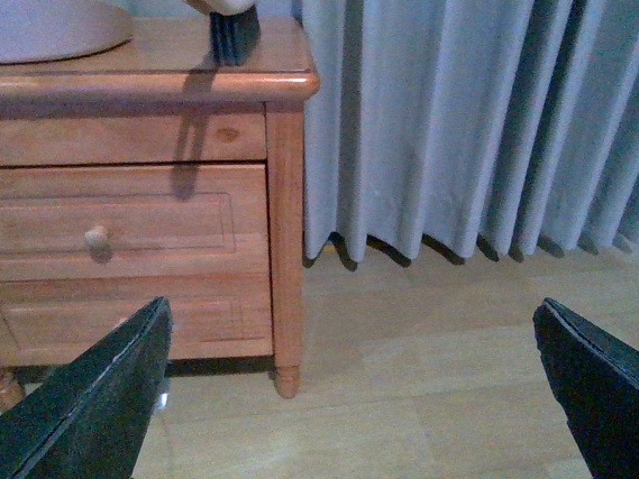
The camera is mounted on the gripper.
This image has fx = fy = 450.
- L/R of the brush w.r.t. gripper: Left
- jaw tip to the smooth beige handle at <97, 237> distance: 44.3 centimeters
- jaw tip to the wooden nightstand distance: 41.8 centimeters
